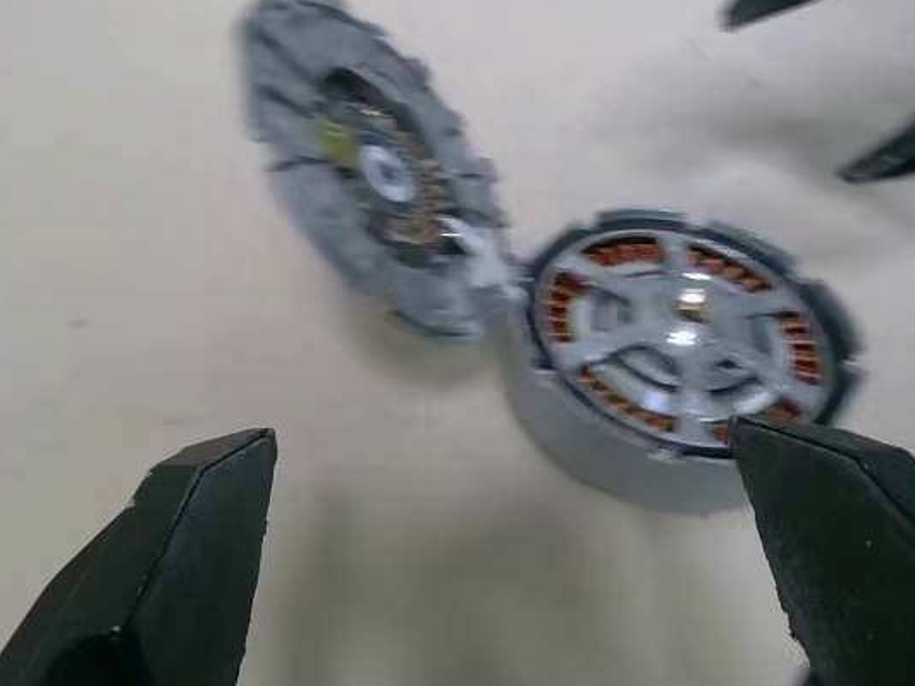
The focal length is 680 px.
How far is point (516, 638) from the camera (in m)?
0.145
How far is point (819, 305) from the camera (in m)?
0.185
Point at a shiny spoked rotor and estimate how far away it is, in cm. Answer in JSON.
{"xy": [675, 325], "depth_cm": 17.9}
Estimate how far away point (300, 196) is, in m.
0.121
